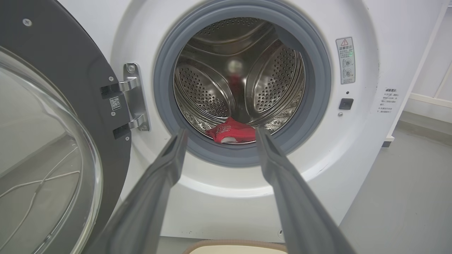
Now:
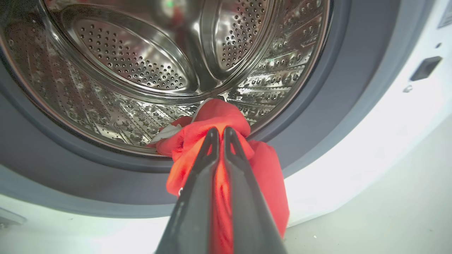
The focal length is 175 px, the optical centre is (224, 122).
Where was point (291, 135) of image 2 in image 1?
[284, 137]
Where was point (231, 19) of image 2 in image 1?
[267, 80]
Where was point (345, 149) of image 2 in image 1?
[316, 153]
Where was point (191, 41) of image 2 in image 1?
[240, 89]
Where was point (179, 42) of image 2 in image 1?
[232, 87]
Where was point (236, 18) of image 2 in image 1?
[271, 80]
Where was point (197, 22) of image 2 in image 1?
[245, 78]
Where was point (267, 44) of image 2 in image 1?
[289, 100]
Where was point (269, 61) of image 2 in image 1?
[288, 110]
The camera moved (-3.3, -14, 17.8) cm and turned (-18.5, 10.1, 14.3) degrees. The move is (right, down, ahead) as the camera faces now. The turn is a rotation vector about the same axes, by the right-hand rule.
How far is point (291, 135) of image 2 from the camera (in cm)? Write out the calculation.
Match in image 1: (284, 137)
Lens distortion: small
With the camera's turn undone = (284, 137) rotated by (18.5, -10.1, -14.3) degrees = (248, 69)
Parallax in y = 69 - 135 = -66 px
Pixels from centre = 69 - 122 = -53 px
Depth = (focal length · move down - pixels from centre · move ahead) / parallax = (175 · (-14) - (-53) · 17.8) / (-66) = (-2450 - (-943.4)) / (-66) = -1506.6 / (-66) = 22.8 cm
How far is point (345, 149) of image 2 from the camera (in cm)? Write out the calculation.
Match in image 1: (316, 153)
Lens distortion: small
With the camera's turn undone = (316, 153) rotated by (18.5, -10.1, -14.3) degrees = (278, 78)
Parallax in y = 78 - 149 = -71 px
Pixels from centre = 78 - 122 = -44 px
Depth = (focal length · move down - pixels from centre · move ahead) / parallax = (175 · (-14) - (-44) · 17.8) / (-71) = (-2450 - (-783.2)) / (-71) = -1666.8 / (-71) = 23.5 cm
